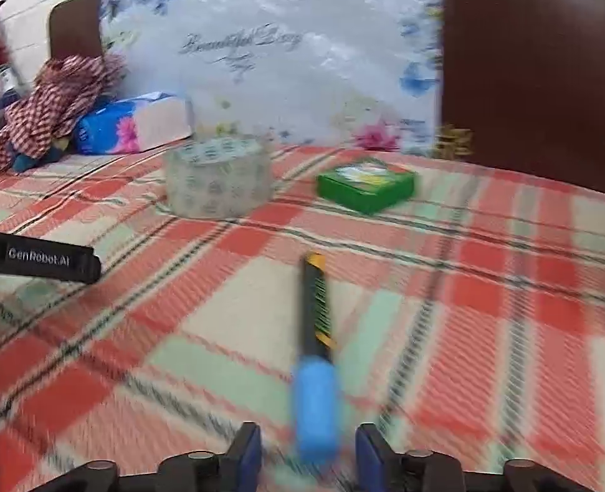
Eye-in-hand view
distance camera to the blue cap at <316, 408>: 15.4 cm
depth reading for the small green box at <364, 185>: 34.1 cm
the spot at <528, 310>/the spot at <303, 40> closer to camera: The spot at <528, 310>
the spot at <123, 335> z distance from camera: 21.9 cm
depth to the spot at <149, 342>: 21.3 cm
